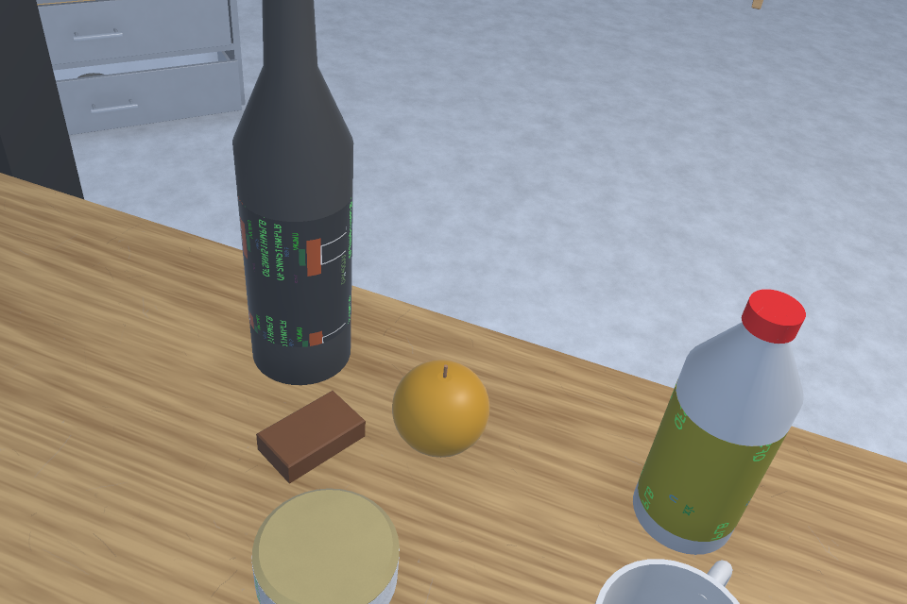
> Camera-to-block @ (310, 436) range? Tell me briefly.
Looks like 0.550 m.
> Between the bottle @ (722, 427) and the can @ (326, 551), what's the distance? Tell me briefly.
0.236 m or so.
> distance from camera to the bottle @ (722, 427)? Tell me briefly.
That's 0.454 m.
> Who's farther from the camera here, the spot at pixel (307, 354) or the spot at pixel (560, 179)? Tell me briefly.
I think the spot at pixel (560, 179).
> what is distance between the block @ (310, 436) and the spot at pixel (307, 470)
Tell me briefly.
Straight line: 0.023 m.
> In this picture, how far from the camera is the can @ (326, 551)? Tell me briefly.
Approximately 0.467 m.
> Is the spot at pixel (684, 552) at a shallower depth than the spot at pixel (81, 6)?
yep
